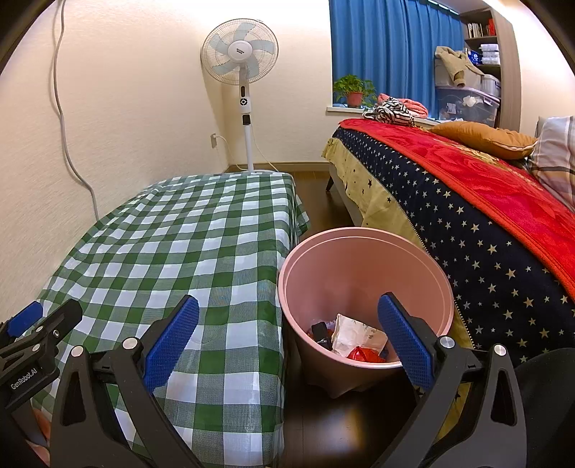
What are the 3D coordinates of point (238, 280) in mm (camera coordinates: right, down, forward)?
(-61, 56, 272)

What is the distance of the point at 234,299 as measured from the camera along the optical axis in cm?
24.6

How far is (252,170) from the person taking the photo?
4.698 ft

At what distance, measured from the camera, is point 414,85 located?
1638 mm

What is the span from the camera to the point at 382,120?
803 millimetres

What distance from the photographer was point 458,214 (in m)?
0.237

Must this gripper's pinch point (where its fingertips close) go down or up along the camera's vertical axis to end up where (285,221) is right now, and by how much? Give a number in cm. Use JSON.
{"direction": "up", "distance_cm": 6.3}

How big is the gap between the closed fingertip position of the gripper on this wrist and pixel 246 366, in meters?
0.101

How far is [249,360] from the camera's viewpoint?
17.9 centimetres

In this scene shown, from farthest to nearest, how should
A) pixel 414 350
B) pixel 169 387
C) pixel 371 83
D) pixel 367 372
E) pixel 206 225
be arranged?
pixel 371 83
pixel 206 225
pixel 367 372
pixel 169 387
pixel 414 350

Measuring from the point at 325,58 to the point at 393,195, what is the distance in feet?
4.440

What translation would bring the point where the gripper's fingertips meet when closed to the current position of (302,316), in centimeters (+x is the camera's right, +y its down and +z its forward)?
(2.6, 10.7, 25.0)

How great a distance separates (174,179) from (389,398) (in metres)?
0.848

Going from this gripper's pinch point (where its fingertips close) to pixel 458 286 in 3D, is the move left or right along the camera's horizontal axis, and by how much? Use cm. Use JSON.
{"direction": "right", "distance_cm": 23.2}

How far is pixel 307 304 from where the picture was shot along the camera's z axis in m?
0.388

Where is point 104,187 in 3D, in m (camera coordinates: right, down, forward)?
(-0.487, -0.132, 0.426)

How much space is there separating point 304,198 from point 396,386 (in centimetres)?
108.4

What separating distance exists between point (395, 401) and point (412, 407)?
0.165ft

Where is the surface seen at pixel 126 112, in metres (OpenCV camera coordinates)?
(-0.490, -0.377, 0.460)

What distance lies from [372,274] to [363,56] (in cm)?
226.6

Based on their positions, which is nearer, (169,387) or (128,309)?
(169,387)

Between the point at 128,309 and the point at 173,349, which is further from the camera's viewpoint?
the point at 128,309

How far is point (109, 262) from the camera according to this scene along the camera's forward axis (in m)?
0.301

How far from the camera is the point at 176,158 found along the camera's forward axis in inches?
32.86

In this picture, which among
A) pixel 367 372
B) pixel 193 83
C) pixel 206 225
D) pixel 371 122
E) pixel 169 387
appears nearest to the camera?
pixel 169 387

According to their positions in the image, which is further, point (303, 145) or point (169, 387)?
point (303, 145)

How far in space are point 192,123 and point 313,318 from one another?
3.447 feet
